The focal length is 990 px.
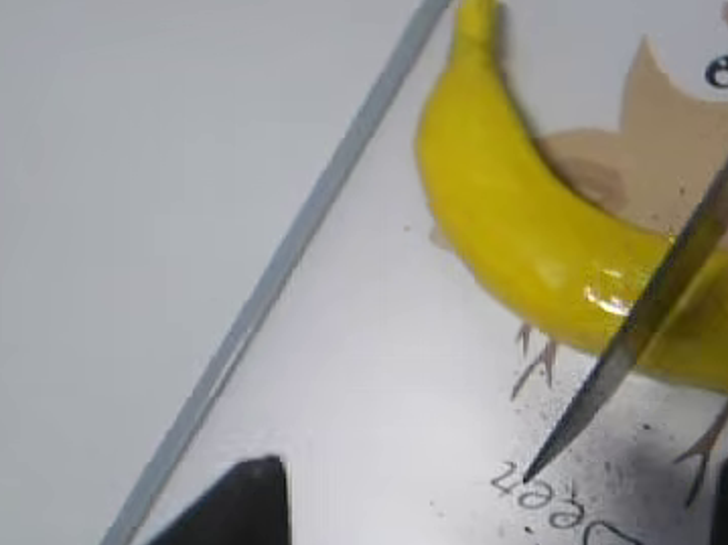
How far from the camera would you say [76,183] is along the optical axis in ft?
1.096

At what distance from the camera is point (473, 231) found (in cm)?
25.2

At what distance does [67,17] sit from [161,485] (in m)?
0.160

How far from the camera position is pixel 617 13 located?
0.936 ft

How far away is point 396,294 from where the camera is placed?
28.9 centimetres

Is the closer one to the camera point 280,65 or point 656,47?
point 656,47

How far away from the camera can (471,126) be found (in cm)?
26.0

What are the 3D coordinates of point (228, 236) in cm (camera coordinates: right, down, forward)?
(-4.1, -1.1, 31.4)

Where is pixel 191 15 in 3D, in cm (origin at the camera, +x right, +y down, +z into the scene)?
(-5.5, -8.4, 33.3)

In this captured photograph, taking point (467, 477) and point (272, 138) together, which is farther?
point (272, 138)

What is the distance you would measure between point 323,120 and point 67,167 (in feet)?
0.284

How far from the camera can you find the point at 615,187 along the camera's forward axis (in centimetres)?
27.5

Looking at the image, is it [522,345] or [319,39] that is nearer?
[522,345]

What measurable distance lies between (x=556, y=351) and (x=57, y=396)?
156mm

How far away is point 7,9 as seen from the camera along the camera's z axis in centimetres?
35.5

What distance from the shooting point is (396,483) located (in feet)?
0.913

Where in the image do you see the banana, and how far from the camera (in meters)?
(536, 240), 0.243 meters

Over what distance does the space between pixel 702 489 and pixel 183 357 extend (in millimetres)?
157
